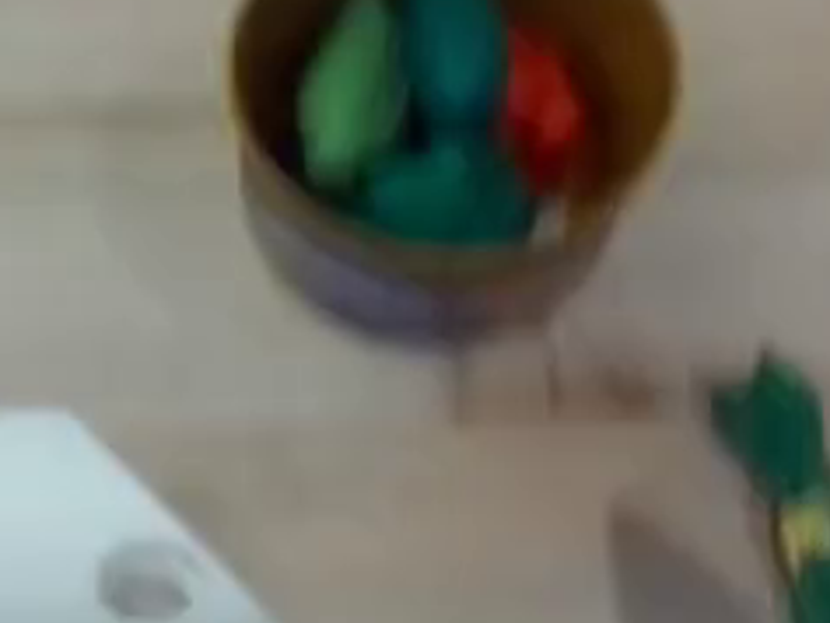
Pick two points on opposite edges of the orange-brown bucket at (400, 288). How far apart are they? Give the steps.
True size: about 14.0 cm
Edges: (236, 113), (670, 113)
Apparent size = 670 - 236 = 434 px
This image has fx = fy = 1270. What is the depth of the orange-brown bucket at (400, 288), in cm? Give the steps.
Distance from the camera = focal length * true size / apparent size = 1270 * 14.0 / 434 = 41.0 cm
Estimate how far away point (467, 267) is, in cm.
39.4
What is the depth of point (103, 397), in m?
0.45
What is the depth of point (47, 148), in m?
0.50
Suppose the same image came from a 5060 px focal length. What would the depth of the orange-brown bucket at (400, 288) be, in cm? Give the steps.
Distance from the camera = focal length * true size / apparent size = 5060 * 14.0 / 434 = 163.2 cm
